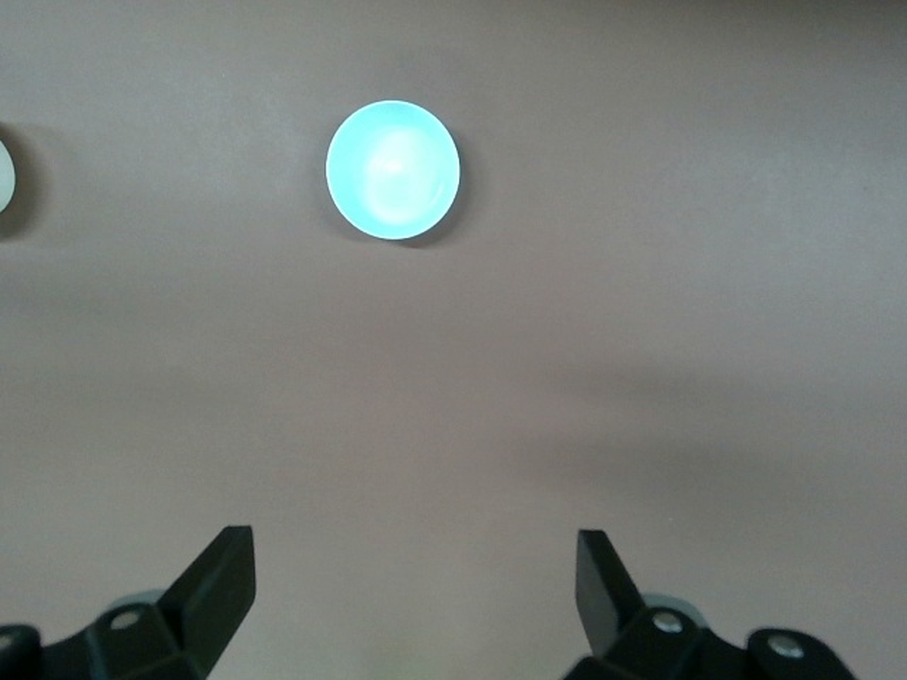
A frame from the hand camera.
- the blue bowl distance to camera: 526 mm
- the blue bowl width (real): 124 mm
